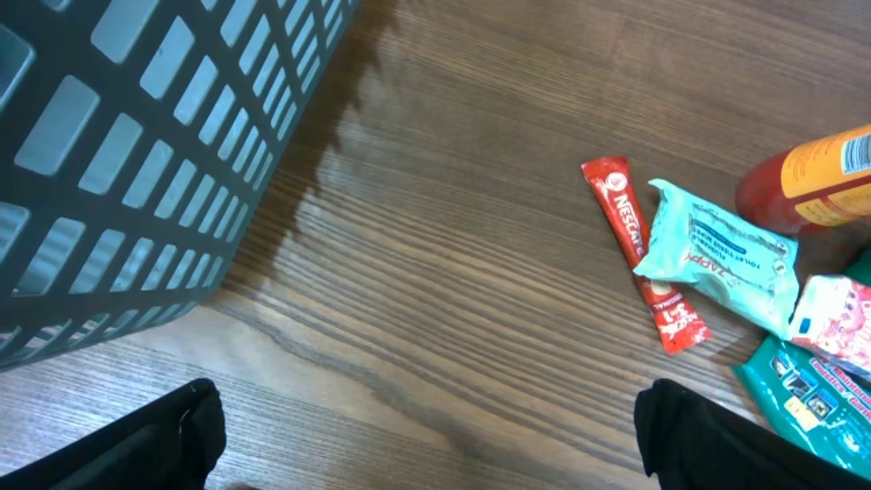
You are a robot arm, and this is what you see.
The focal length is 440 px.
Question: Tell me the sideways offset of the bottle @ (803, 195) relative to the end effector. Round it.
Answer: Roughly 24 centimetres to the right for the bottle @ (803, 195).

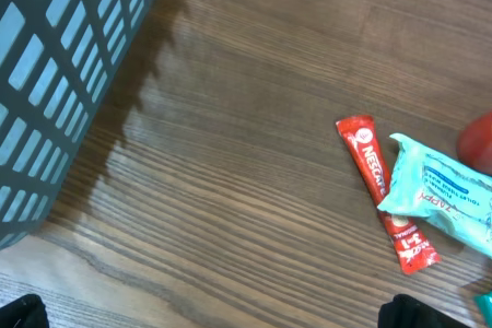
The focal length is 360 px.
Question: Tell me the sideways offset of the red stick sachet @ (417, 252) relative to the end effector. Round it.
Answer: Roughly 18 centimetres to the right for the red stick sachet @ (417, 252).

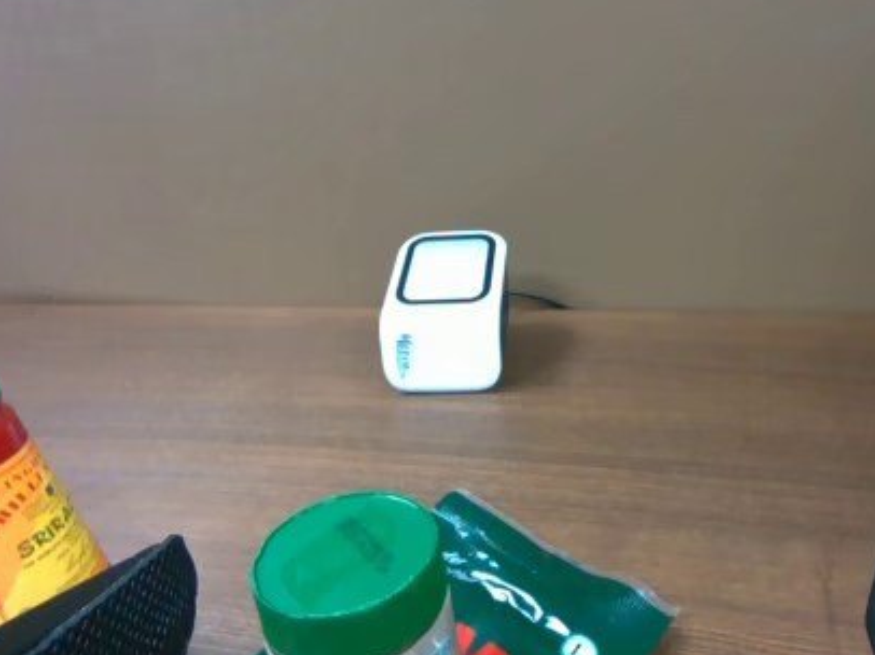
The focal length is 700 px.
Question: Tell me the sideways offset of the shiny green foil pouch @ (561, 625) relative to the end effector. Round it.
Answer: Roughly 1 centimetre to the right for the shiny green foil pouch @ (561, 625).

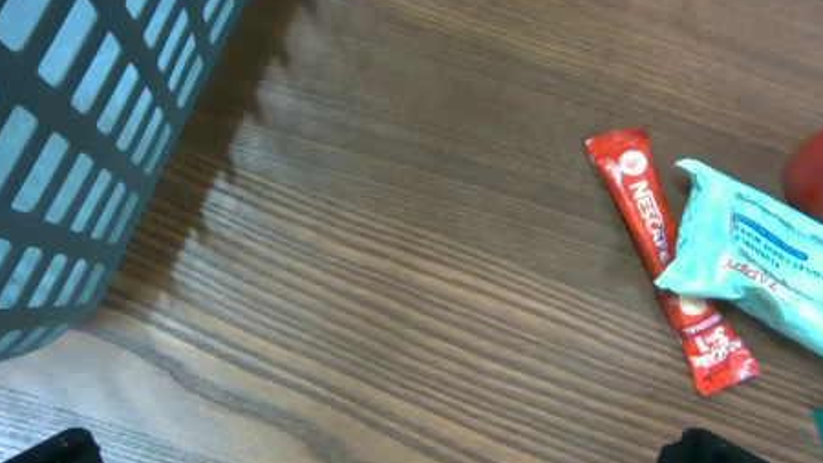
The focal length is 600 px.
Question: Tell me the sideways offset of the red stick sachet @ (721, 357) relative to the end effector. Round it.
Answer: Roughly 18 centimetres to the right for the red stick sachet @ (721, 357).

